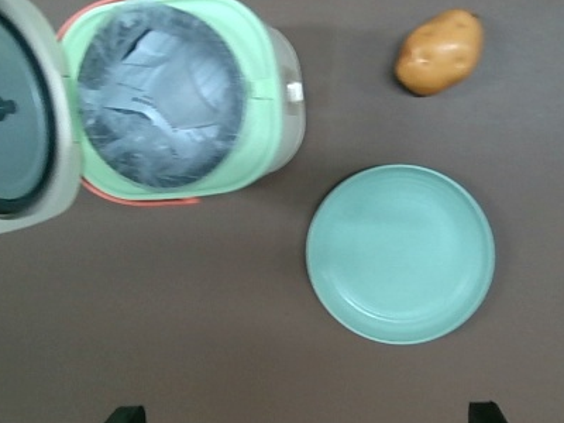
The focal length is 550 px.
Prompt: From this vantage point, how far off is point <243, 268>?
Response: about 64.1 centimeters

Prompt: Quick one: depth of the spot at <172, 97>?
Response: about 42.9 centimeters

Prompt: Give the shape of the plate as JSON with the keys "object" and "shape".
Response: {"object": "plate", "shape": "round"}

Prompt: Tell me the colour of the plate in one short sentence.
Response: The plate is a light teal green.

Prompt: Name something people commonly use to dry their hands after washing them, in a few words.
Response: A hand towel

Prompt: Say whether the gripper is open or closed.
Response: Open

